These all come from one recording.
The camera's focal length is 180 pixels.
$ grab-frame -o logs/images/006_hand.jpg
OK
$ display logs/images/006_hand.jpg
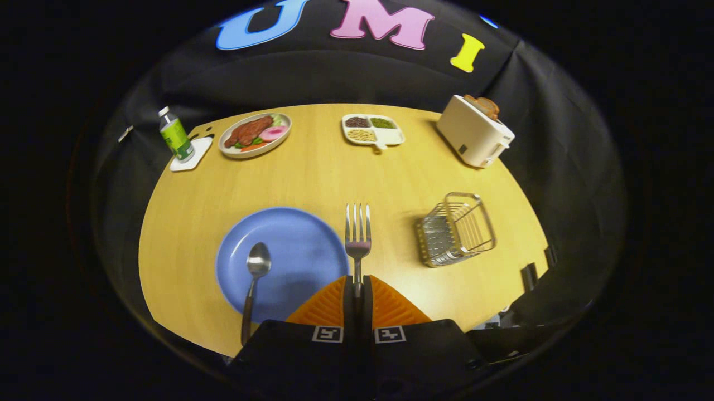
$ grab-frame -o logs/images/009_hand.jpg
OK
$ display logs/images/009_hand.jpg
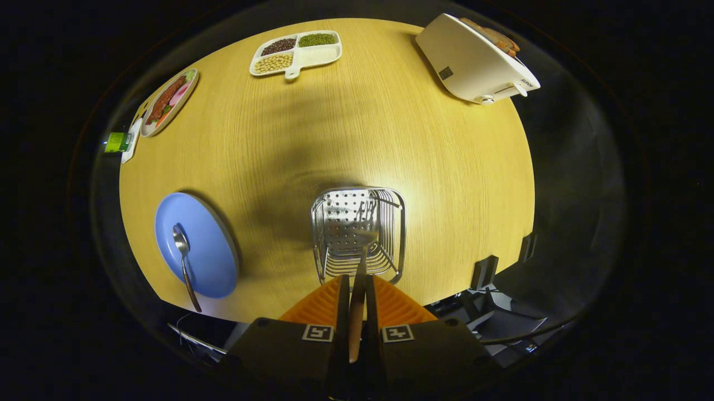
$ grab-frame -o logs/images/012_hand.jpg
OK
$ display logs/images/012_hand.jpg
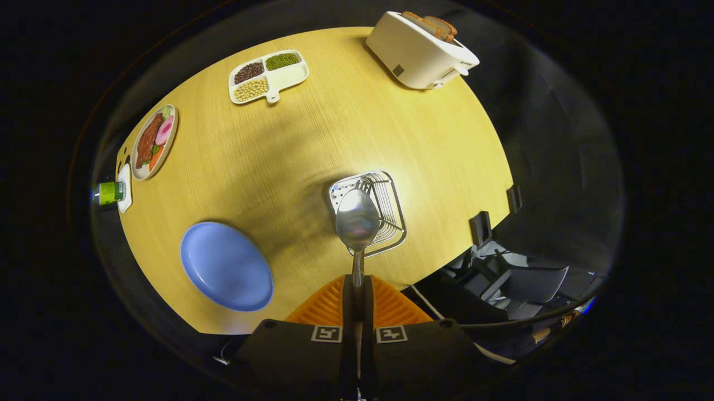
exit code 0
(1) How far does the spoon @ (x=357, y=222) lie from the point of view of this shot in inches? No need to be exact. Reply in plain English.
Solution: Its depth is about 6 inches.
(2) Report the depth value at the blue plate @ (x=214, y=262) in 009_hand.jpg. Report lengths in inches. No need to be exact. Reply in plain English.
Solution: Maybe 9 inches.
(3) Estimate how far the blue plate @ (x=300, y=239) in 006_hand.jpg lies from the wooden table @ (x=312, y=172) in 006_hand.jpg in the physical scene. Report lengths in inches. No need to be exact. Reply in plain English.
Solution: About 6 inches apart.
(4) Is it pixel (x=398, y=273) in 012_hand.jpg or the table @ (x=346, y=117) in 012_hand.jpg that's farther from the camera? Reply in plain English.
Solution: Pixel (x=398, y=273) in 012_hand.jpg lies farther out.
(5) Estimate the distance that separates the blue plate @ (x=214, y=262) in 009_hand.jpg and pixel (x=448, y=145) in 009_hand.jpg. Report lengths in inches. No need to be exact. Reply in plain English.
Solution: Approximately 17 inches.
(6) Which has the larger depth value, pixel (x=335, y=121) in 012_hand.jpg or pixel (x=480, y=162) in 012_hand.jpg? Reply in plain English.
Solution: Pixel (x=480, y=162) in 012_hand.jpg is further.
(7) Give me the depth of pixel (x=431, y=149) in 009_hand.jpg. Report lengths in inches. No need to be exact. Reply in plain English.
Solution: About 10 inches from the camera.
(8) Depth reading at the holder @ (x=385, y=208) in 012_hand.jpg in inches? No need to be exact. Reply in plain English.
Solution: Roughly 12 inches from the viewpoint.
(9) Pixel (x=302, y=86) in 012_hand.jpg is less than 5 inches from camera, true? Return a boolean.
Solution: False
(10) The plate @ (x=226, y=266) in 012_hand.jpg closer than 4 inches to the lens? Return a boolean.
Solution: False
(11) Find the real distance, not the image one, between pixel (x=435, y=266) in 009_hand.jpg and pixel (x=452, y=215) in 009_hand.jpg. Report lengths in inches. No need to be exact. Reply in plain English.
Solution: It comes to 4 inches.
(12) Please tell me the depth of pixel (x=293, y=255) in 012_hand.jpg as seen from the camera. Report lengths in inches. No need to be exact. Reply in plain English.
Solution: Depth: 11 inches.
